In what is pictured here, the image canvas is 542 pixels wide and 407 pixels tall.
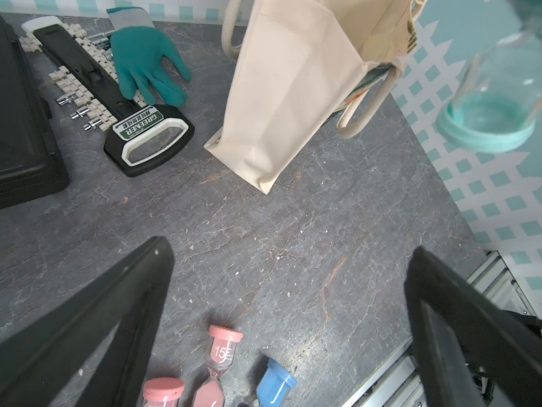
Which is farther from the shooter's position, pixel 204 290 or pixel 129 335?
pixel 204 290

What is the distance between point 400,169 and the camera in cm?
56.6

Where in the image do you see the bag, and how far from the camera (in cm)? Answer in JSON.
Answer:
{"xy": [292, 87], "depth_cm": 23.9}

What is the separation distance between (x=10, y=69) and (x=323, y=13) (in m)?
0.378

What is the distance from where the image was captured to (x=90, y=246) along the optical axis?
29.7cm

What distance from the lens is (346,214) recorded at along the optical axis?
1.526ft

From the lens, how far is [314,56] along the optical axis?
0.682 feet

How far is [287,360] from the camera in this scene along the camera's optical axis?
0.334 metres

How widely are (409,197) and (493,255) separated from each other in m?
0.265

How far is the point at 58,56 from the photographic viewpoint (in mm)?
333

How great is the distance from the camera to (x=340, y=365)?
0.361 metres

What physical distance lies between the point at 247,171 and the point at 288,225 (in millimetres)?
120

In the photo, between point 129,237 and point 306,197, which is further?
point 306,197

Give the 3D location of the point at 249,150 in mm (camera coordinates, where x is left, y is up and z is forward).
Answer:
(32, 74, 333)

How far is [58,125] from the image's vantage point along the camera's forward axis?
0.317 metres

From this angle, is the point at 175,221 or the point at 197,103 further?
the point at 197,103

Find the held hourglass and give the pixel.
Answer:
(496, 116)

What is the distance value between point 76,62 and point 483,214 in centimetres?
90.4

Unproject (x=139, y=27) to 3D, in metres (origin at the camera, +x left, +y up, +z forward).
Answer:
(0.221, 0.276, 0.368)
